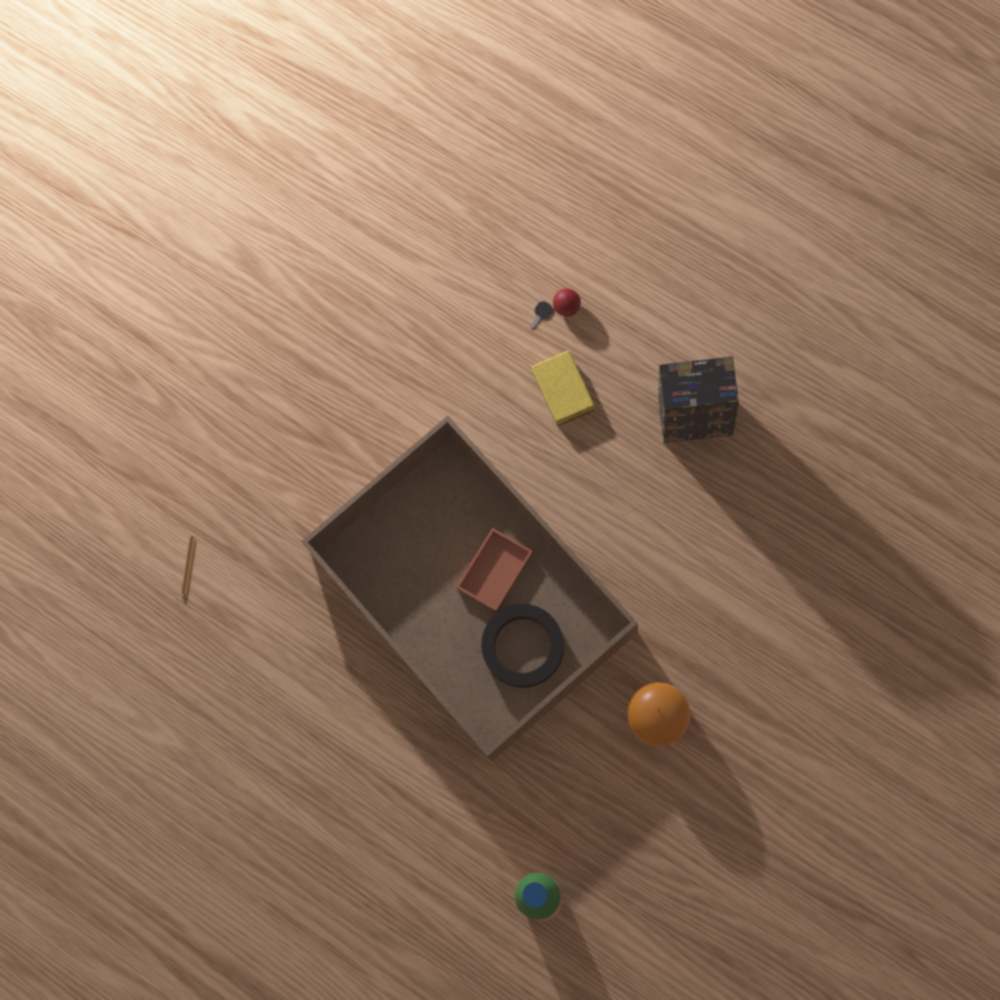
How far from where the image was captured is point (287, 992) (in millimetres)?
2409

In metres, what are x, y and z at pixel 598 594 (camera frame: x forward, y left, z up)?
(2.489, -0.132, -0.127)

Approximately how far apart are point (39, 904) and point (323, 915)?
380mm

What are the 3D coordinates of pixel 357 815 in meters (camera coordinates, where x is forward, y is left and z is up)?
(2.457, 0.188, -0.417)

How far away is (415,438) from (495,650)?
318 millimetres

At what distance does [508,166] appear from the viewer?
265.8 cm

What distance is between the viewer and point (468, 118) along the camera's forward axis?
105.53 inches

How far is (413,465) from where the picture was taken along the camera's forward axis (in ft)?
8.346

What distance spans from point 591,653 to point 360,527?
1.184 ft

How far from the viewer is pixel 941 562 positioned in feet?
8.128

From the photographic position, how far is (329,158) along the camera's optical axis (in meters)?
2.682

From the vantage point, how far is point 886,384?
2.541m

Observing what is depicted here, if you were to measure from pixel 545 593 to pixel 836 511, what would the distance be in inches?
16.04

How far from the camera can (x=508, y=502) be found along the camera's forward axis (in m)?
2.538

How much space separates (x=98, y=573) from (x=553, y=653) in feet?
2.102

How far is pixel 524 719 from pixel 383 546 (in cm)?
32.4

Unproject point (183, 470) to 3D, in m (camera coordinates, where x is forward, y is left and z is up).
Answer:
(2.588, 0.441, 0.041)

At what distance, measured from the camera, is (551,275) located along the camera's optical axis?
261.4cm
